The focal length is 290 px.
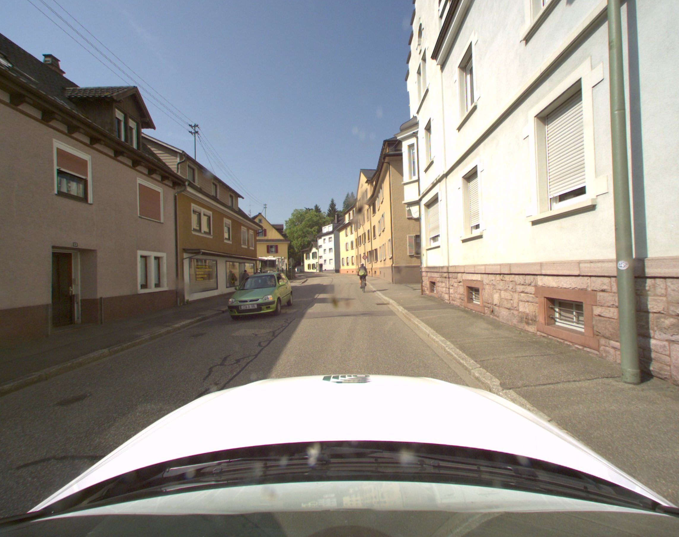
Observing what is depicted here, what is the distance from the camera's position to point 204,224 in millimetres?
15780

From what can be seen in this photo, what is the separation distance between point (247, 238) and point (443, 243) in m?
16.8

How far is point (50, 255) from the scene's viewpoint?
7.16 m

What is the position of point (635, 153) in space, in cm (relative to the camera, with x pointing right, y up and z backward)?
(346, 133, -332)

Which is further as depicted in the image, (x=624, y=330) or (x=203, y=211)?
(x=203, y=211)

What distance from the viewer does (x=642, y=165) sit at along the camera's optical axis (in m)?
3.22

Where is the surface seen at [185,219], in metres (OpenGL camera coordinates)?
(-7.23, 2.27, -13.52)

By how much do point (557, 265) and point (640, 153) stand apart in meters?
1.81

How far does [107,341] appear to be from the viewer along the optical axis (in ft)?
21.9

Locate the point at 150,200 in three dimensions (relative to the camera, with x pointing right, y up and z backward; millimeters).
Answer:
(-7289, 2592, -11114)

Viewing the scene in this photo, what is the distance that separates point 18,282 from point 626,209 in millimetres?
11068

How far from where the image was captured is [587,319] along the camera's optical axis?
405 cm

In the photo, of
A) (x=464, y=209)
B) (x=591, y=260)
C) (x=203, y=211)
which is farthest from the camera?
(x=203, y=211)

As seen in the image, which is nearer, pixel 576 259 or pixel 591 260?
pixel 591 260

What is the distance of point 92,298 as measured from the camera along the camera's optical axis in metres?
8.50

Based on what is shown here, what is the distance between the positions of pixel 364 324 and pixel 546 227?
14.9 feet

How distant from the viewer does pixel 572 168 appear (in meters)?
4.52

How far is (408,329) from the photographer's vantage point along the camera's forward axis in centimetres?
688

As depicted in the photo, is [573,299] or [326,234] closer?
[573,299]

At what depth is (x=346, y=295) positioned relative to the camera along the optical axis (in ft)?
51.0

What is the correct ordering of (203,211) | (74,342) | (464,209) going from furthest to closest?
1. (203,211)
2. (464,209)
3. (74,342)

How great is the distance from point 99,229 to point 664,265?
12022 millimetres

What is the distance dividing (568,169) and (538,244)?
49.7 inches
